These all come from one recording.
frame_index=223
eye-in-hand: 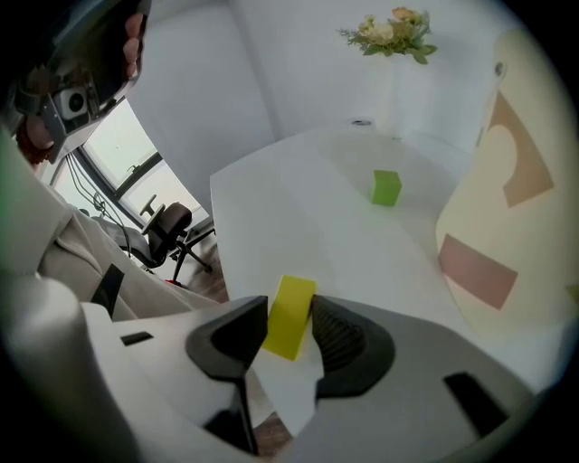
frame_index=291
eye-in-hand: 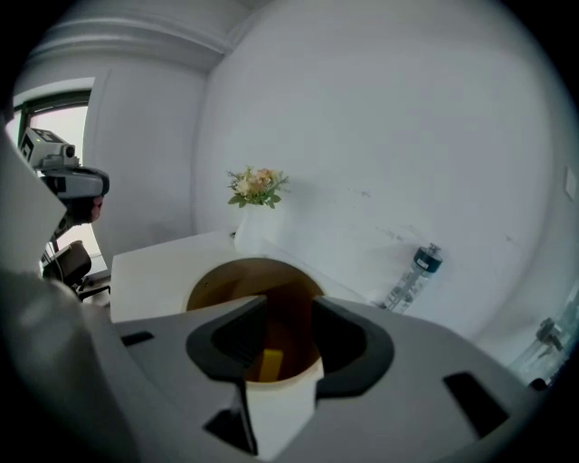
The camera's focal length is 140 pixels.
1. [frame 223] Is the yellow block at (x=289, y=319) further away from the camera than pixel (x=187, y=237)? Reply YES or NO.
NO
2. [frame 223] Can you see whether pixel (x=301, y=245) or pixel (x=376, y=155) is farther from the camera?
pixel (x=376, y=155)
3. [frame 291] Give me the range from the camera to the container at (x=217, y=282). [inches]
7.0 inches
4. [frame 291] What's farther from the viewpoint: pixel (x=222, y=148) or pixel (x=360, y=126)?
pixel (x=222, y=148)
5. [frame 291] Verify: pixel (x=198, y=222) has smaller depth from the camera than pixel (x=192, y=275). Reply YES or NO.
NO
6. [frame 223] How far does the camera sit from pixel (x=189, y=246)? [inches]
43.1 inches
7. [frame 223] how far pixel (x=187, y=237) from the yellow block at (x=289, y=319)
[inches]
57.7 inches
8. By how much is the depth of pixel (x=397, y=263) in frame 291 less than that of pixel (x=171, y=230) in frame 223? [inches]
18.2 inches
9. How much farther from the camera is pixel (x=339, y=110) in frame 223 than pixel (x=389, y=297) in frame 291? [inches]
5.3 inches
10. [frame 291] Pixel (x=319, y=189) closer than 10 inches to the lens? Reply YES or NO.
NO
